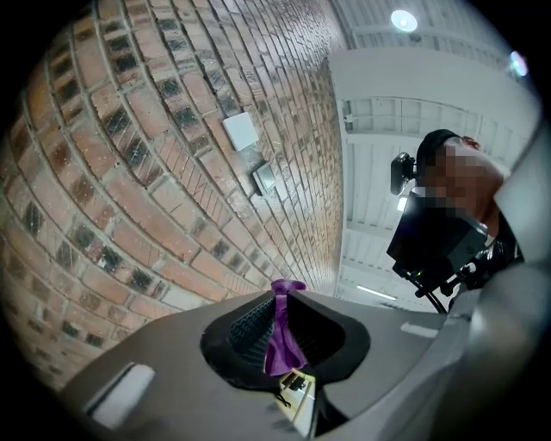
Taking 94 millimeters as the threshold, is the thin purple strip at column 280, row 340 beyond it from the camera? Yes
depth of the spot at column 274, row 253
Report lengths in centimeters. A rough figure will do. 56 centimeters
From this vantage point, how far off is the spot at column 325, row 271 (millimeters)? 1523 millimeters
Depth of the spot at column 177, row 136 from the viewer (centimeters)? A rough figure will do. 20 centimeters
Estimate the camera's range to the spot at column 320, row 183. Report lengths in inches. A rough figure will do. 32 inches
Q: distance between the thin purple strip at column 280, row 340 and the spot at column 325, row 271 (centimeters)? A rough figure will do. 157 centimeters
